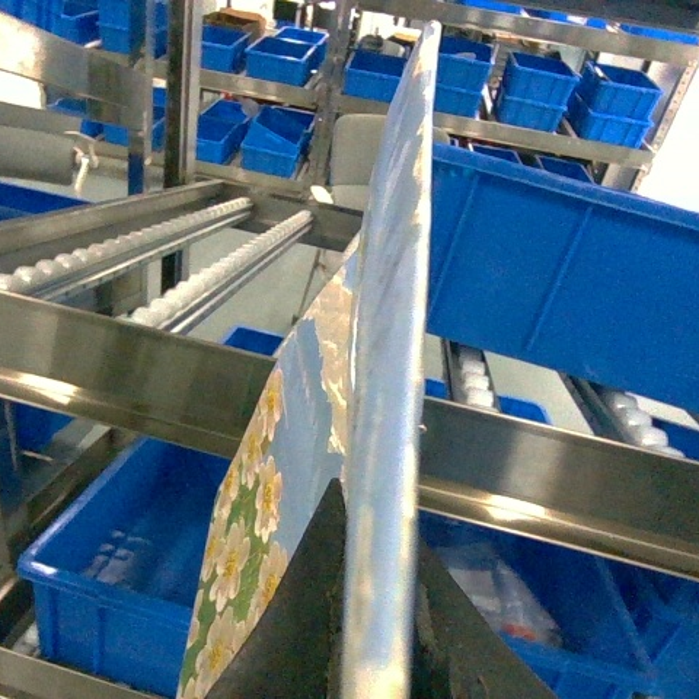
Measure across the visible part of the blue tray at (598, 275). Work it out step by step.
Real size ≈ 17.9 cm
Endpoints: (572, 373), (621, 192)
Size in the image = √((621 - 572)² + (373 - 192)²) = 188 px
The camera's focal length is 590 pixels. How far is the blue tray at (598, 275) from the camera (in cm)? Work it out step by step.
Distance from the camera = focal length · real size / size in the image = 590 · 17.9 / 188 = 56.2 cm
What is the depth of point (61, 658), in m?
0.800
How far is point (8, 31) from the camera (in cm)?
73.5
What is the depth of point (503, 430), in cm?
45.3
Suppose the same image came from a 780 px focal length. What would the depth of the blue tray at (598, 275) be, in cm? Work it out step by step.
Distance from the camera = focal length · real size / size in the image = 780 · 17.9 / 188 = 74.3 cm
